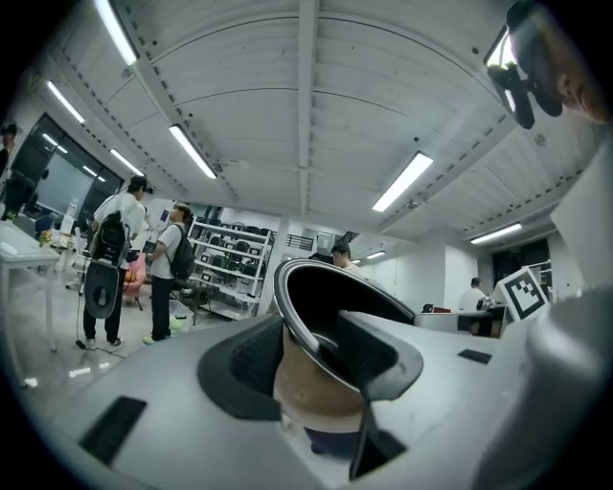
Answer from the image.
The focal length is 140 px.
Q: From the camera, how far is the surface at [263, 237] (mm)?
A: The depth is 2853 mm.
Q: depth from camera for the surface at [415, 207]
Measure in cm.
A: About 214.9 cm.
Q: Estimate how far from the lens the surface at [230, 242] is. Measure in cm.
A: Looks like 301.5 cm.
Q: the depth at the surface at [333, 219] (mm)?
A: The camera is 3578 mm from the surface at [333, 219].
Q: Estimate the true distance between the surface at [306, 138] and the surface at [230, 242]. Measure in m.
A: Best guess: 2.639 m.
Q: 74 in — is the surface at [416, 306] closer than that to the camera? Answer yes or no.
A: no
